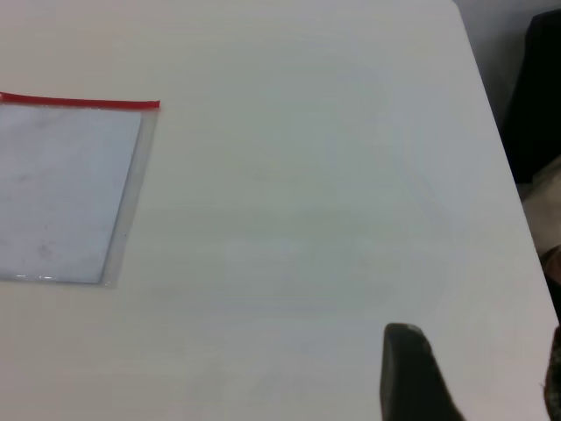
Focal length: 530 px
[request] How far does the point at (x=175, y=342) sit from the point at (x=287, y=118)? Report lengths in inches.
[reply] 11.2 inches
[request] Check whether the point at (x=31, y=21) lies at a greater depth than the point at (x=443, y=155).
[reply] yep
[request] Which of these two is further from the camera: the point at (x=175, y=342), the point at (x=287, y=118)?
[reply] the point at (x=287, y=118)
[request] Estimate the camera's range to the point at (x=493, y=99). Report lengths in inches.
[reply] 43.3 inches
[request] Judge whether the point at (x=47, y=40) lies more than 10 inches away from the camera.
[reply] yep
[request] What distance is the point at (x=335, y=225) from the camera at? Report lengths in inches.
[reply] 21.3 inches
